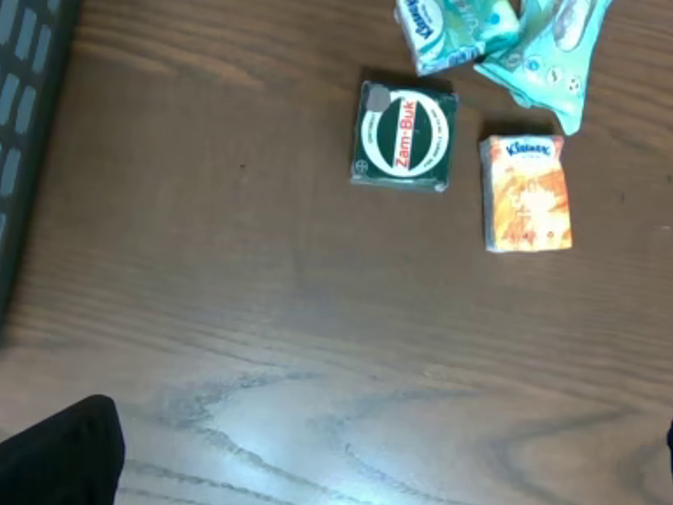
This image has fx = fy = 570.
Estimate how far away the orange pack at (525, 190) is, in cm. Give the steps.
Real span: about 7.2 cm
Endpoints: (522, 135), (529, 249)
Apparent span = sqrt((529 - 522)^2 + (249 - 135)^2) = 114 px
Distance from the camera = focal length * real span / apparent span = 570 * 7.2 / 114 = 36.0 cm
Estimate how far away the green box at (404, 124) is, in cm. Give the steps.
Real span: about 6.3 cm
Endpoints: (398, 186), (409, 88)
Apparent span = sqrt((409 - 398)^2 + (186 - 88)^2) = 99 px
Distance from the camera = focal length * real span / apparent span = 570 * 6.3 / 99 = 36.3 cm
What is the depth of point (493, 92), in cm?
39.3
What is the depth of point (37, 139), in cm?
34.0
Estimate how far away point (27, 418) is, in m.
0.353
